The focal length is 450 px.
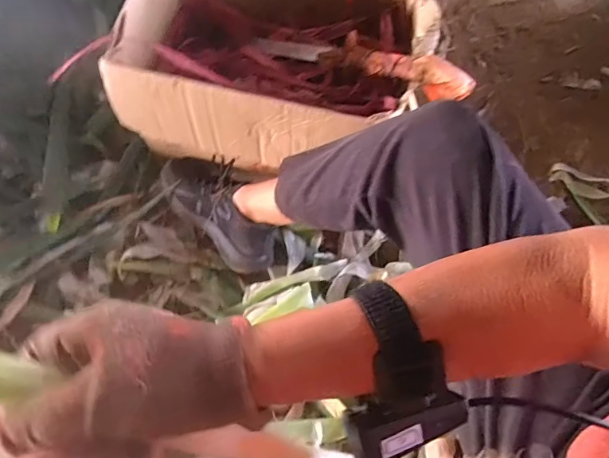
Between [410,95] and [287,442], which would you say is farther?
[410,95]

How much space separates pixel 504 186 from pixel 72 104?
2.642 feet

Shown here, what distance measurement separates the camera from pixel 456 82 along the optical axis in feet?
1.951

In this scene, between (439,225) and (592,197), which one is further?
(592,197)

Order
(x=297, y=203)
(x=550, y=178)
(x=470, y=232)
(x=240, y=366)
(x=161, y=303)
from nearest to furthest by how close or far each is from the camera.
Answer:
(x=240, y=366) < (x=470, y=232) < (x=297, y=203) < (x=161, y=303) < (x=550, y=178)

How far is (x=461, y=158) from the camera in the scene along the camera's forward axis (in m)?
0.402

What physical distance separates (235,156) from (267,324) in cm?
50.0

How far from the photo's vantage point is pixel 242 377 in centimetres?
21.1

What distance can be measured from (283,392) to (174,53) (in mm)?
571

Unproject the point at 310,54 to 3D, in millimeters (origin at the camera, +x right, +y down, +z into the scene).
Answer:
(10, -287, 740)

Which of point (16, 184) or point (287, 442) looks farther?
point (16, 184)

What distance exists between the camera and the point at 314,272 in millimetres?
725

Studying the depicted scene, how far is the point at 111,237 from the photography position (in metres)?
0.783

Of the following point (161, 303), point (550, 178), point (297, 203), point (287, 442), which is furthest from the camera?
point (550, 178)

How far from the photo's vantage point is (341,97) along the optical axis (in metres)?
0.680

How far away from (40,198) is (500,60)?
965 mm

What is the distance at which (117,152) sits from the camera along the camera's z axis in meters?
0.909

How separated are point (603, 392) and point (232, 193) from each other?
1.755 feet

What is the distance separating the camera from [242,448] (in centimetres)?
26.0

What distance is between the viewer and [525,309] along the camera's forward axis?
0.759 feet

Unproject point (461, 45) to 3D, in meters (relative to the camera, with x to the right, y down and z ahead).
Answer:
(0.339, -0.396, 0.972)

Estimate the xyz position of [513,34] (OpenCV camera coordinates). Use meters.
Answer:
(0.442, -0.412, 0.952)

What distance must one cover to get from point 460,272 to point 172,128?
539 mm
